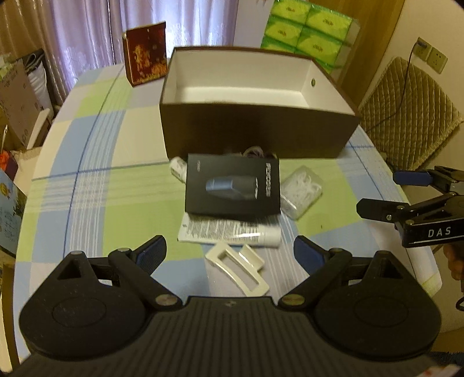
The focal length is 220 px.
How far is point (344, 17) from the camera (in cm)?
39.2
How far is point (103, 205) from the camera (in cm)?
30.6
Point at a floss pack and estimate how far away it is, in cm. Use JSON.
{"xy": [302, 191], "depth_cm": 33.1}
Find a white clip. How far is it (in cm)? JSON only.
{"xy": [236, 268], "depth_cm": 25.8}
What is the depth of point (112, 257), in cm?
8.3
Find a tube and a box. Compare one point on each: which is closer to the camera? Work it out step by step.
Tube: at (229, 233), depth: about 28.7 cm
Box: at (258, 136), depth: about 34.6 cm
Comparison: 28.7 < 34.6
Closer to the camera: tube
